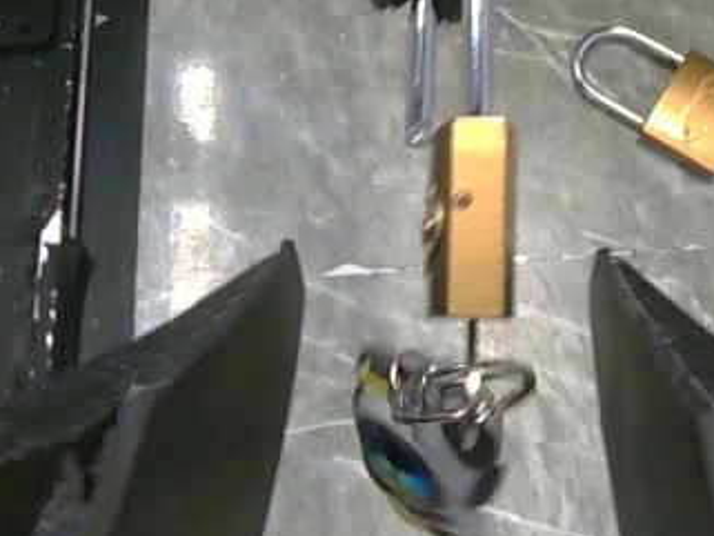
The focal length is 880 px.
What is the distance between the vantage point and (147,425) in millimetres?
90

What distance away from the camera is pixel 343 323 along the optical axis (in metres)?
0.485

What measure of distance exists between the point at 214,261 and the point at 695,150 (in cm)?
28.0

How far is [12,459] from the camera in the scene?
7.2 centimetres

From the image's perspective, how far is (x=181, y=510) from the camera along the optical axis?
101mm

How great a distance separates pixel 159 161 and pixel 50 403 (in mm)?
438

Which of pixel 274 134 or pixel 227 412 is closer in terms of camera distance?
pixel 227 412

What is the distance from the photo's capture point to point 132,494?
0.286 ft

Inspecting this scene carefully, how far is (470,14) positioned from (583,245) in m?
0.382

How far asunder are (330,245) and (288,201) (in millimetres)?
36

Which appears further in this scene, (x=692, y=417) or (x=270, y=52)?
(x=270, y=52)

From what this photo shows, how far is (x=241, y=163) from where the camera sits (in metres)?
0.513

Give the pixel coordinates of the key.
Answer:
(419, 454)

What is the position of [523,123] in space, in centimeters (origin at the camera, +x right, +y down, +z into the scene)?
(9.9, -8.6, 50.9)

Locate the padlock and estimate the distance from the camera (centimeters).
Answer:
(470, 216), 11.4 centimeters

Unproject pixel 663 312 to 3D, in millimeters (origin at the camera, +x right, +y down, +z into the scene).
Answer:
(40, 6, 110)

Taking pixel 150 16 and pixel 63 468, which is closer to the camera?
pixel 63 468

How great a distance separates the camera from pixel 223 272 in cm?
49.7

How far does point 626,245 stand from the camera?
0.486 metres
